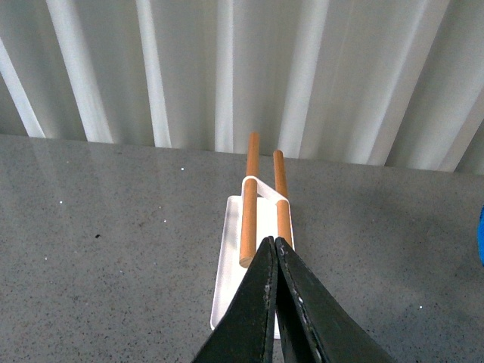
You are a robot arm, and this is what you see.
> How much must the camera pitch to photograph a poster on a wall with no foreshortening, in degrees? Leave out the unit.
34
